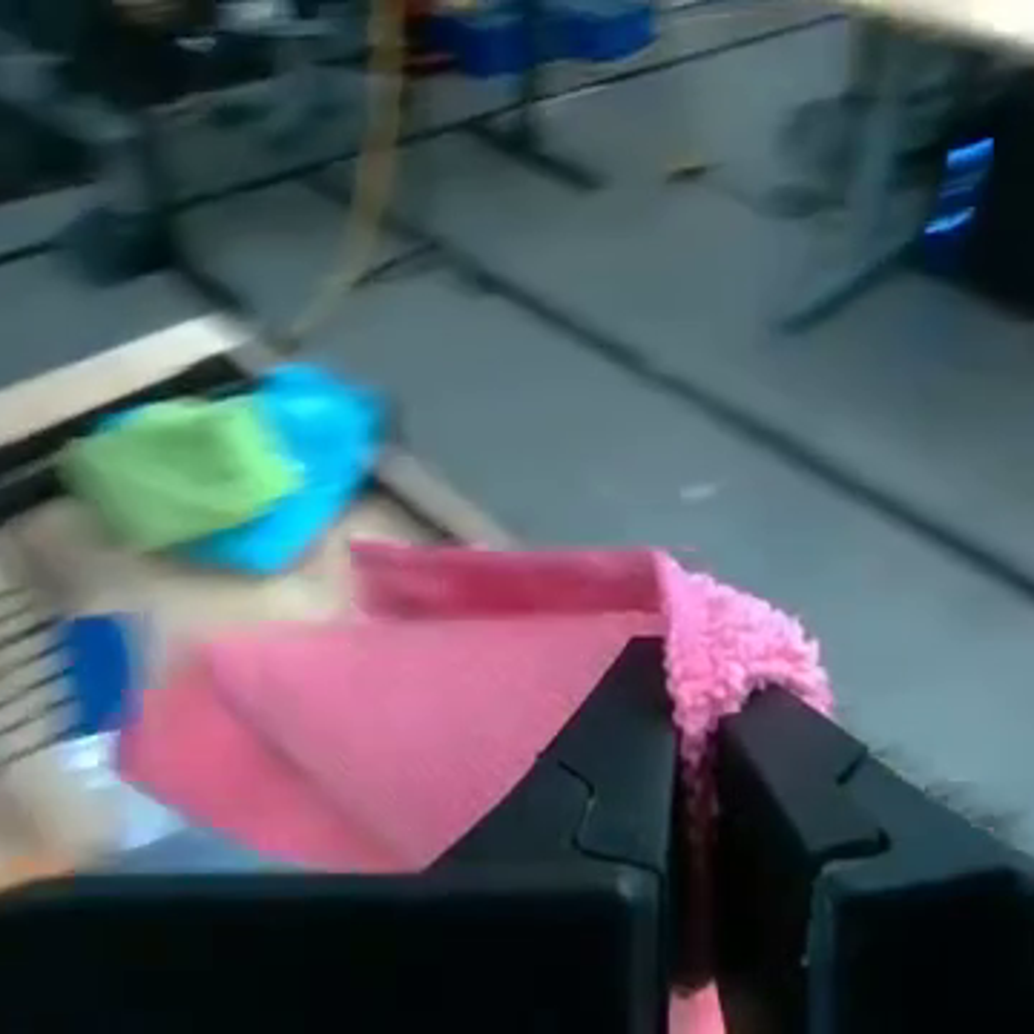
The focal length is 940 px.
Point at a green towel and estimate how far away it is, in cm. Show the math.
Location: (182, 472)
Edge pixels: (97, 512), (264, 429)
Size in the image = √((264 − 97)² + (512 − 429)²) = 186 px
Actual size ≈ 14.3 cm
Distance = focal length × actual size ÷ size in the image = 940 × 14.3 ÷ 186 = 72.3 cm
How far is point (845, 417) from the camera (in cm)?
240.4
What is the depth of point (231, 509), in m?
0.726
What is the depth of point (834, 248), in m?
3.059
